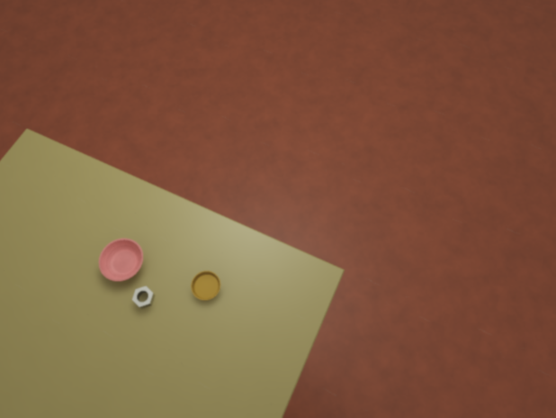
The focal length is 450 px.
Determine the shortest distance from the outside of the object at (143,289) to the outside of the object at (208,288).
around 6.6cm
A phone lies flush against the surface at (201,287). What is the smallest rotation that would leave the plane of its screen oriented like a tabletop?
around 0 degrees
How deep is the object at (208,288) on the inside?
around 0.8cm
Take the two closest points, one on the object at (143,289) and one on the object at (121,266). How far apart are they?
around 2.3cm
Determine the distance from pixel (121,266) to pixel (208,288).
around 16.6cm
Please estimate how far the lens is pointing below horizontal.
around 66 degrees
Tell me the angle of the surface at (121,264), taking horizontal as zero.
around 0 degrees
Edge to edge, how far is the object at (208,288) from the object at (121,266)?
around 9.5cm
